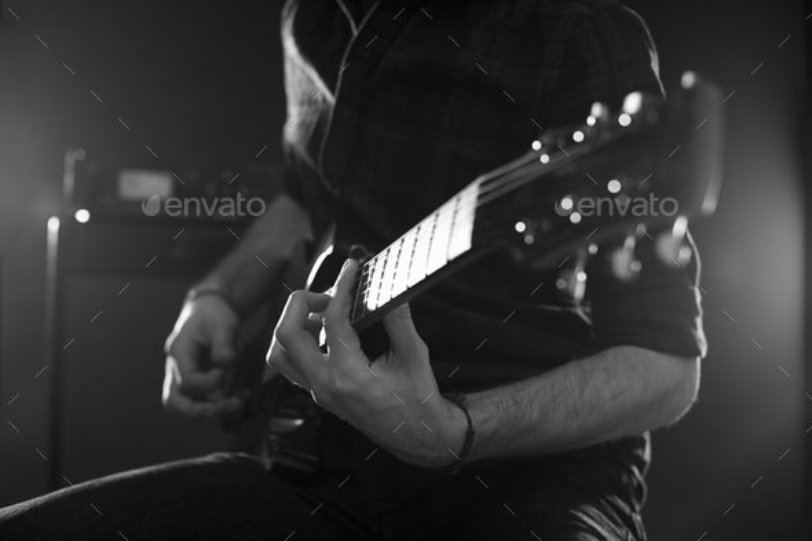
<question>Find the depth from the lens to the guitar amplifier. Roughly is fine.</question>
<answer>202 cm</answer>
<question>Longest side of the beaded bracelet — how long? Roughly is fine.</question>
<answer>8 cm</answer>
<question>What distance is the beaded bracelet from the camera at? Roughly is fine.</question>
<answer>100 cm</answer>
